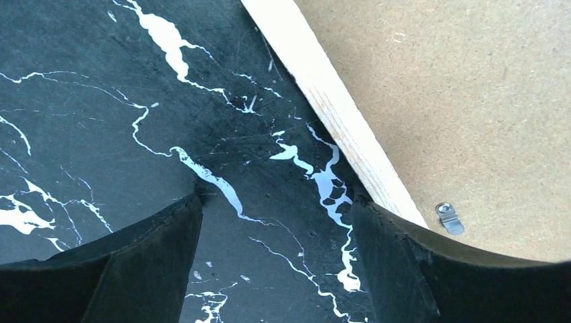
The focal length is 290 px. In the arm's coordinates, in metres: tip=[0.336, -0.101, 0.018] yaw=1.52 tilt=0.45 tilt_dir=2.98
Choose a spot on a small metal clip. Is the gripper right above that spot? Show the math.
Small metal clip: pixel (445, 208)
Spot straight below the gripper: (275, 197)
Gap right in the image ~ 0.092 m
Gap up in the image ~ -0.008 m
Image right, in the arm's axes = (cos(yaw), sin(yaw)) = (cos(1.52), sin(1.52)) = (0.051, 0.999)
Image up, in the arm's axes = (-sin(yaw), cos(yaw)) = (-0.999, 0.051)
Move = gap right * image right + gap up * image up = 0.092 * (0.051, 0.999) + (-0.008) * (-0.999, 0.051) = (0.013, 0.091) m
Target = tip + move = (0.336, -0.101) + (0.013, 0.091) = (0.349, -0.010) m
Distance to move = sqrt(0.013**2 + 0.091**2) = 0.092 m
Lined up (within 0.02 m)? 0.092 >= 0.02, so no
